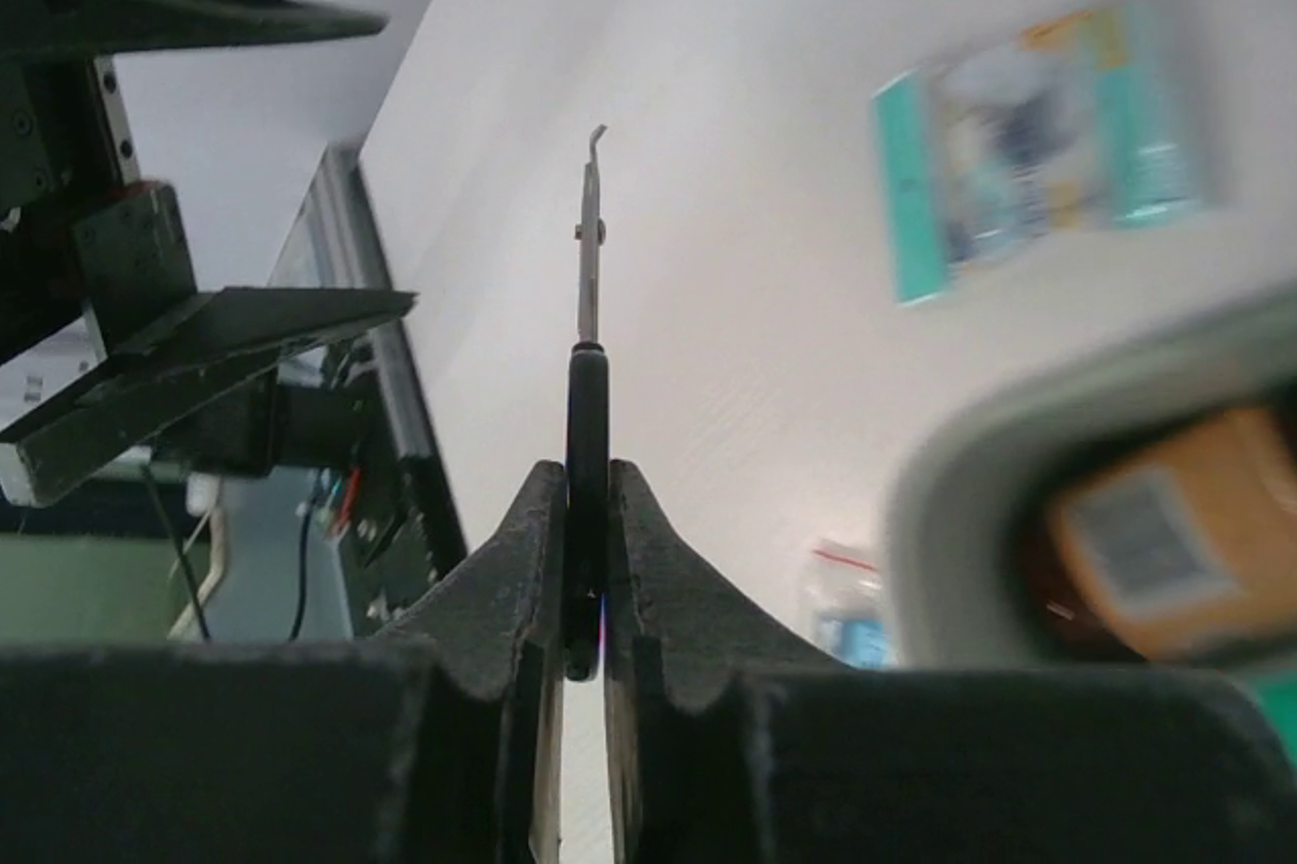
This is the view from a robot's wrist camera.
[request] I want to know how far the teal-edged packet at column 1035, row 141 is from the camera.
[reply] 25.3 cm
[request] The length of the teal-edged packet at column 1035, row 141 is what?
[reply] 9.1 cm
